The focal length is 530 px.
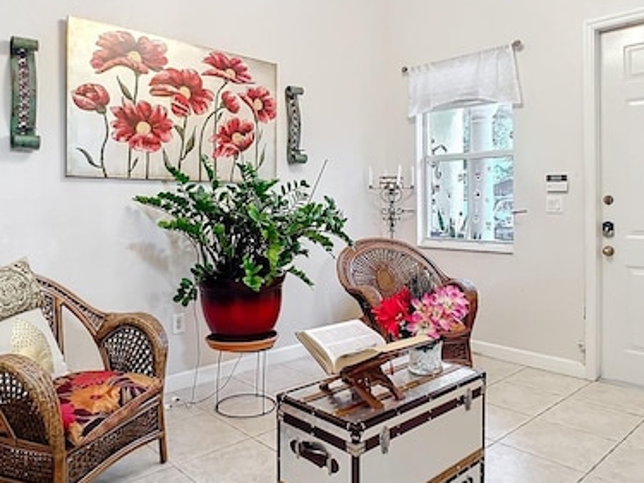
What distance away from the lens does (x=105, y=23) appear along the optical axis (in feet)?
9.73

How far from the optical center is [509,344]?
3991mm

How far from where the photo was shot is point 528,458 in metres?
2.54

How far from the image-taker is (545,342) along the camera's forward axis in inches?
149

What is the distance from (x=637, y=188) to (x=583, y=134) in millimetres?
470

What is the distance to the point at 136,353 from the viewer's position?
2.46 meters

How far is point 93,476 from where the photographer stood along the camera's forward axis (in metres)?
2.07

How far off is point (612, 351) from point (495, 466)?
1.58m

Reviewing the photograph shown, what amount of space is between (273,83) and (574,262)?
95.2 inches

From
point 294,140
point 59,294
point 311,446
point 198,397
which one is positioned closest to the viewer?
point 311,446

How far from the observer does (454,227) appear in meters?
4.35

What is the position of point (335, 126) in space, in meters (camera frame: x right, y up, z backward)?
(0.11, 0.95, -4.26)

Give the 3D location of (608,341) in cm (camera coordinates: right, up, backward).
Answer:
(187, -63, -356)

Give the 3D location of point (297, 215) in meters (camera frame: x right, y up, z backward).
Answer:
(-0.14, 0.16, -3.11)

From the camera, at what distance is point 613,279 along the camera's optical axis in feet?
11.5

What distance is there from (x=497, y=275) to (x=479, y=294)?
0.76 ft

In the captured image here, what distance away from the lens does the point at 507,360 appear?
3997 millimetres

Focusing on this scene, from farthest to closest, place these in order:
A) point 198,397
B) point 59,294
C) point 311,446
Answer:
point 198,397 > point 59,294 > point 311,446

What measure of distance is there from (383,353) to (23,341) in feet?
4.91

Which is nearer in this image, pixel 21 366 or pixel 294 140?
pixel 21 366

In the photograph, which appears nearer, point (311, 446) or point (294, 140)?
point (311, 446)

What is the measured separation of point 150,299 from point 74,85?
1339 mm

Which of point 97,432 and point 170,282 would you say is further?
point 170,282
